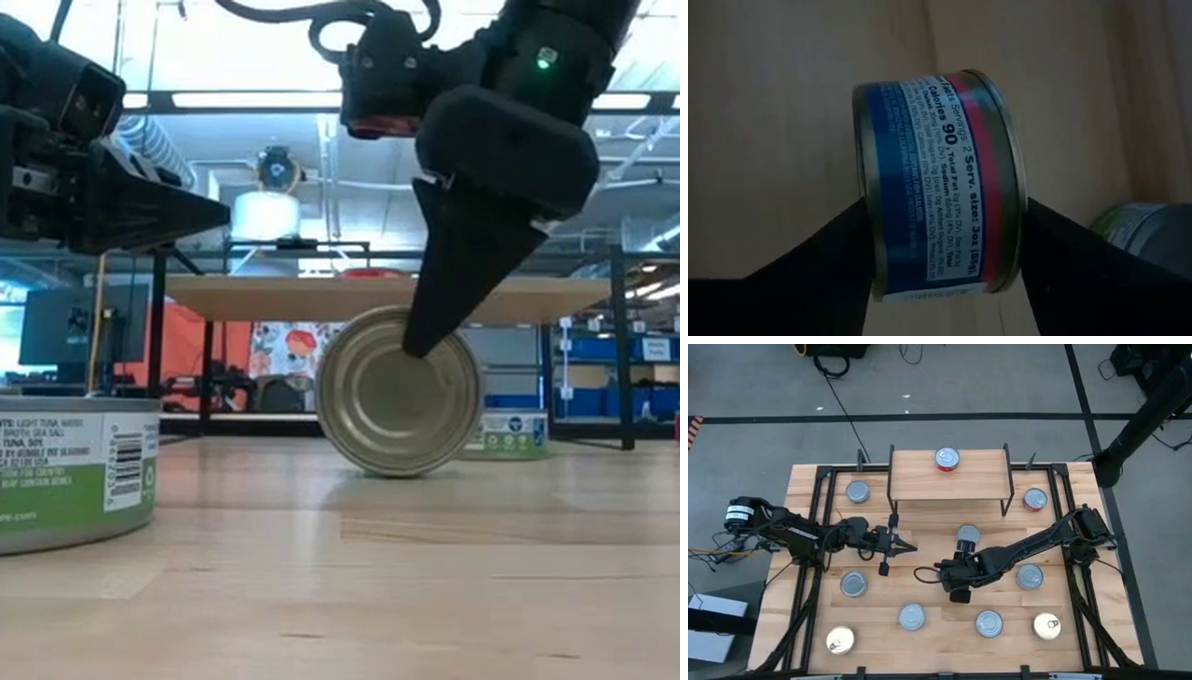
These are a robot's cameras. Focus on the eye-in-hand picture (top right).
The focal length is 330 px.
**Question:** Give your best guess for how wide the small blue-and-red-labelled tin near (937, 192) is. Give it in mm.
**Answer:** 43 millimeters

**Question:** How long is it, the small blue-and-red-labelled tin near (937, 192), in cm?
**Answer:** 6.5 centimeters

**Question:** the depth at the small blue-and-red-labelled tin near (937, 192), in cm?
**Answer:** 8.5 centimeters

